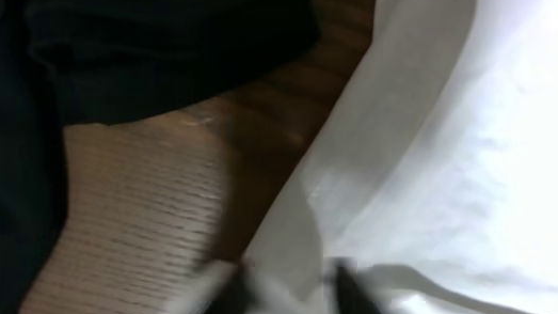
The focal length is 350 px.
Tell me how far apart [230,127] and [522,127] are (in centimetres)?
12.2

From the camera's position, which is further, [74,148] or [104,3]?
[74,148]

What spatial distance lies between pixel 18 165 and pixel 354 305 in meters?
0.134

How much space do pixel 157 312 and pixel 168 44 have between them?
113 millimetres

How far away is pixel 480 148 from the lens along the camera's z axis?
142 millimetres

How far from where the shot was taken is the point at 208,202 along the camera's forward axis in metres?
0.147

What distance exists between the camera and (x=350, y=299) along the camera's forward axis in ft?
0.229

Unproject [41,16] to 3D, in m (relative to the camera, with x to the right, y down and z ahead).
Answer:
(-0.081, -0.048, 0.119)

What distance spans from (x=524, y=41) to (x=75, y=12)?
0.171 meters

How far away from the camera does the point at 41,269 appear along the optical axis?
0.491 ft

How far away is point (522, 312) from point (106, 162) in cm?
19.5

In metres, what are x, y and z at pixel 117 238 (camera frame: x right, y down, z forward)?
(-0.068, 0.034, 0.149)

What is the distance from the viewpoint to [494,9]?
0.435 ft

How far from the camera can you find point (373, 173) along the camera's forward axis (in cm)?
14.3

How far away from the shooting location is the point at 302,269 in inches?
5.87

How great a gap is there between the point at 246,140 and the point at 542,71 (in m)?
0.125

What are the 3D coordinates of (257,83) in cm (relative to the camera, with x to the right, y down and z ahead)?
(-0.8, -3.0, 14.0)

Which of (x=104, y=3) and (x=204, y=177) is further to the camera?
(x=204, y=177)

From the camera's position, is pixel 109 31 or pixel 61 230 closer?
pixel 109 31

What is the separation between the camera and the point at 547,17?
0.133m

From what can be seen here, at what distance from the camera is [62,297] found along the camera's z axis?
0.152 meters
